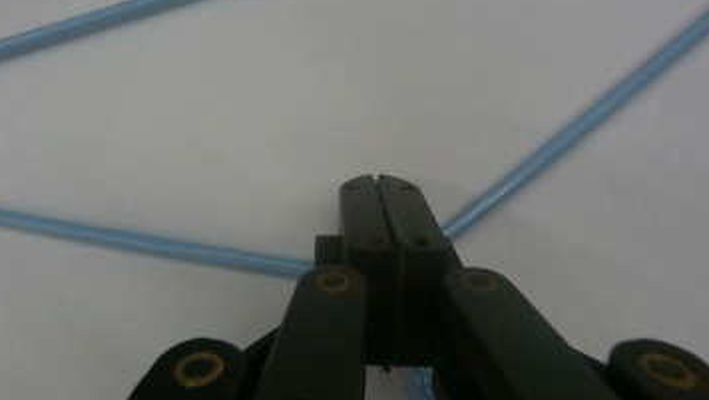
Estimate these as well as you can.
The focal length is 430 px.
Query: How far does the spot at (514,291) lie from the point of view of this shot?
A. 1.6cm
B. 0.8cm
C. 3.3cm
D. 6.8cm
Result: D
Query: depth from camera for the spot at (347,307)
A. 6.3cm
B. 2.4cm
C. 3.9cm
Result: A
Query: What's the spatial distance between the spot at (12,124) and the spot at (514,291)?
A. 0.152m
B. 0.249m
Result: A
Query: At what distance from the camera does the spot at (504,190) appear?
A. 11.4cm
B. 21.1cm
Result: A
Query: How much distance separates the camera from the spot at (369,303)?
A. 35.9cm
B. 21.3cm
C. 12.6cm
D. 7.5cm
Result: D
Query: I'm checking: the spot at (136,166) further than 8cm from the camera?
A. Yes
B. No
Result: A
